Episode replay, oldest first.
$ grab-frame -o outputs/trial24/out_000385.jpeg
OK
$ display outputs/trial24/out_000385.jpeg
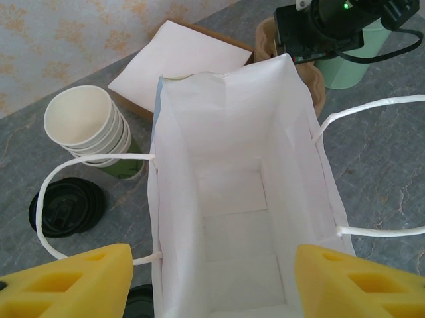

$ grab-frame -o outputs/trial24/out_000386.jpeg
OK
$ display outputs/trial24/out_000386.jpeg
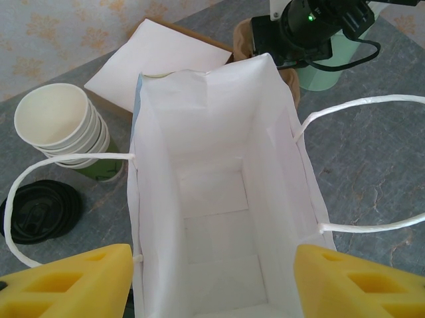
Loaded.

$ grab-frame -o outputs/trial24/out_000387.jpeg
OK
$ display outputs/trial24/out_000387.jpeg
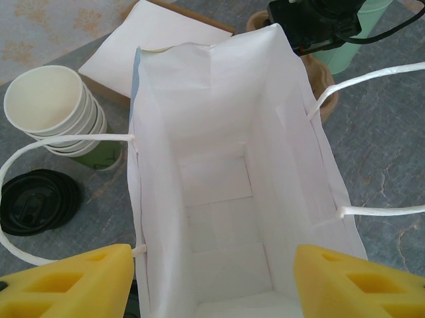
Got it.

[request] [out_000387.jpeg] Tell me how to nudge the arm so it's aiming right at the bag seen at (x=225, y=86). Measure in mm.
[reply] Approximately 11 mm right and 29 mm up.
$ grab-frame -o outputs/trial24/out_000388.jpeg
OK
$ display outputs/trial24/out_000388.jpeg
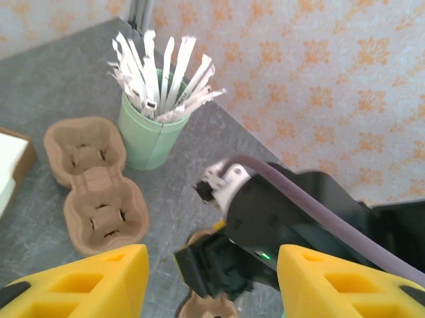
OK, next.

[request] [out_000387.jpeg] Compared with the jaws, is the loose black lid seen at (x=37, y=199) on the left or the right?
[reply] Going by the photo, left.
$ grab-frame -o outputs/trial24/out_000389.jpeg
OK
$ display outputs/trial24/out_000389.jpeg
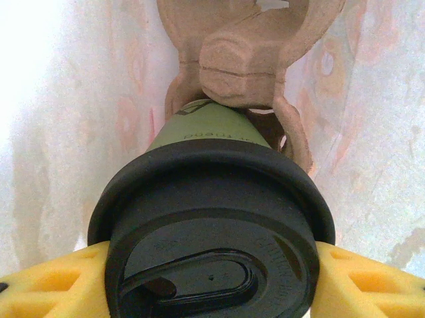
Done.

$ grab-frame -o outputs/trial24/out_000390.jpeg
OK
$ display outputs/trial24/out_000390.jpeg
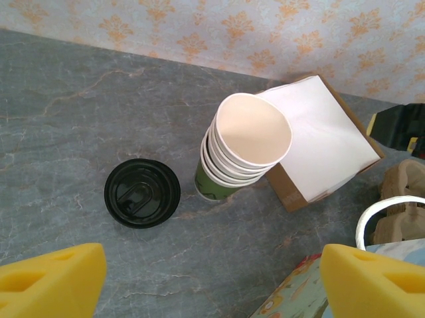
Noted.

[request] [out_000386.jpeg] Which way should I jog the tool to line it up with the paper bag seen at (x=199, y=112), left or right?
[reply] left
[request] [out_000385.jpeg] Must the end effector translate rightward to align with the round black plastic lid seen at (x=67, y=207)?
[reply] No
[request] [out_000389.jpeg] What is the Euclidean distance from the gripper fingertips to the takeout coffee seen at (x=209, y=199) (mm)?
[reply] 35 mm.
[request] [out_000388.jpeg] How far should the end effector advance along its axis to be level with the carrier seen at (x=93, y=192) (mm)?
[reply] Estimated 242 mm.
